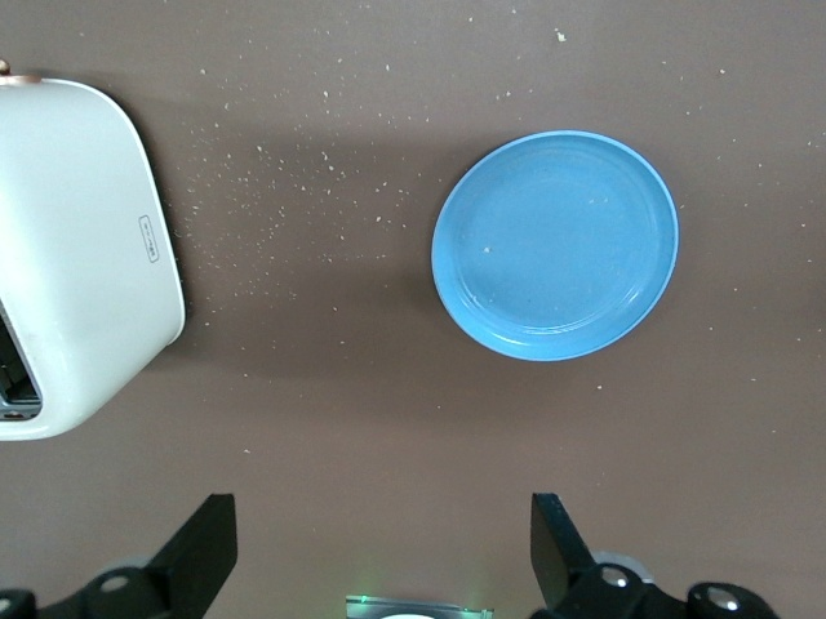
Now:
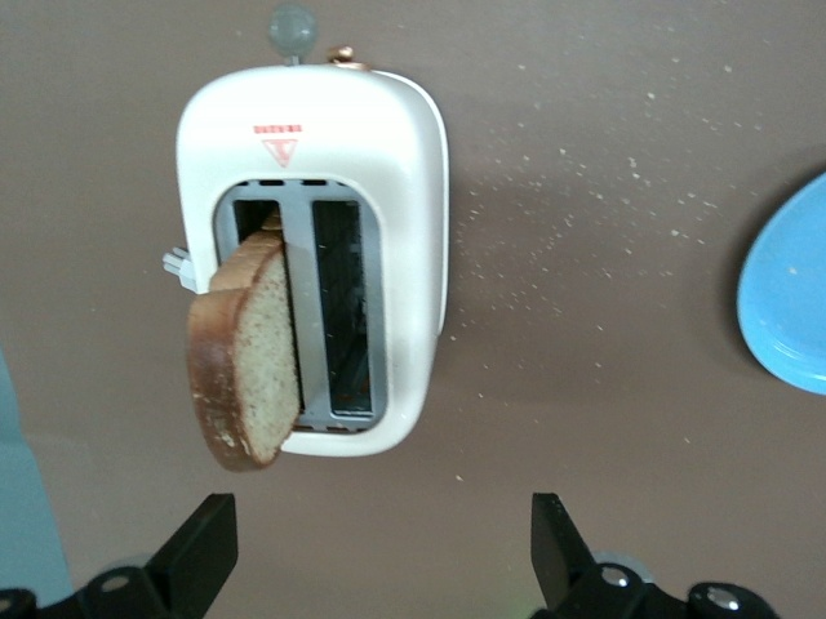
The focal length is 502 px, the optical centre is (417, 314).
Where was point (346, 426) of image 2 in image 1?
[21, 413]
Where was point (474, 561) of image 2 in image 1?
[281, 525]
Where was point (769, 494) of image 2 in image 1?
[521, 450]
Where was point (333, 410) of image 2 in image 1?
[8, 400]
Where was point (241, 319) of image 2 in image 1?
out of view
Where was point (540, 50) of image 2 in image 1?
[216, 55]
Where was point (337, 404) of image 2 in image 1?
[13, 394]
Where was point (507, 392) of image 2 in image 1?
[269, 371]
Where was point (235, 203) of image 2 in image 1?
out of view
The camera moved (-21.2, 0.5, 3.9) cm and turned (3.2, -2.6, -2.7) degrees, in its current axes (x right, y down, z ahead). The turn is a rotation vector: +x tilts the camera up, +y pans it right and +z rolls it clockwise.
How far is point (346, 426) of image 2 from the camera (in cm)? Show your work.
Match in image 1: (21, 413)
Lens distortion: small
Without the rotation = (21, 413) rotated by (-3.2, 2.6, 2.7) degrees = (48, 421)
Parallax in x = 48 - 346 = -298 px
Pixels from centre = 48 - 417 = -369 px
Depth = (focal length * move right - pixels from centre * move ahead) / parallax = (502 * (-21.2) - (-369) * 3.9) / (-298) = (-10642.4 - (-1439.1)) / (-298) = -9203.3 / (-298) = 30.9 cm
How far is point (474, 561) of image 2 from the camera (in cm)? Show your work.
Match in image 1: (281, 525)
Lens distortion: small
Without the rotation = (281, 525) rotated by (-3.2, 2.6, 2.7) degrees = (292, 550)
Parallax in x = 292 - 474 = -182 px
Pixels from centre = 292 - 417 = -125 px
Depth = (focal length * move right - pixels from centre * move ahead) / parallax = (502 * (-21.2) - (-125) * 3.9) / (-182) = (-10642.4 - (-487.5)) / (-182) = -10154.9 / (-182) = 55.8 cm
